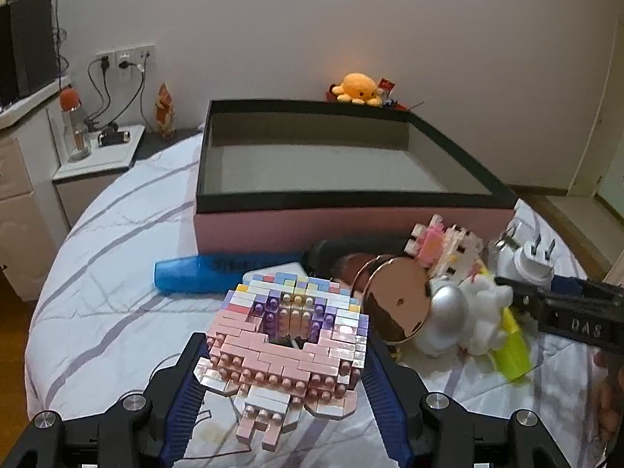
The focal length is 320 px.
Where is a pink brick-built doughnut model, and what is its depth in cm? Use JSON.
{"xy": [271, 381], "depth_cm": 8.6}
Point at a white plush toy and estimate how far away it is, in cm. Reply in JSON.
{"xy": [486, 336], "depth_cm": 15.9}
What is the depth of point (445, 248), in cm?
19.5
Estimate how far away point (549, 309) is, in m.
0.136
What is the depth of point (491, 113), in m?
1.517
